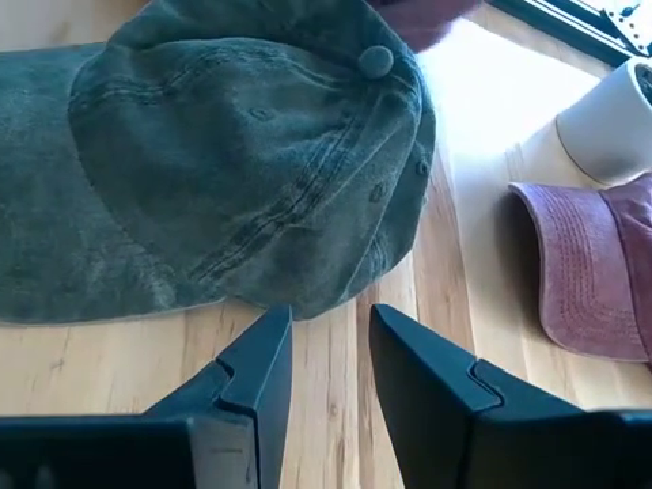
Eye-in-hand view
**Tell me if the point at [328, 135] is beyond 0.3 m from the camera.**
No

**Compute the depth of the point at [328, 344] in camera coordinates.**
Approximately 0.241 m

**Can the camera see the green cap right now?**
Yes

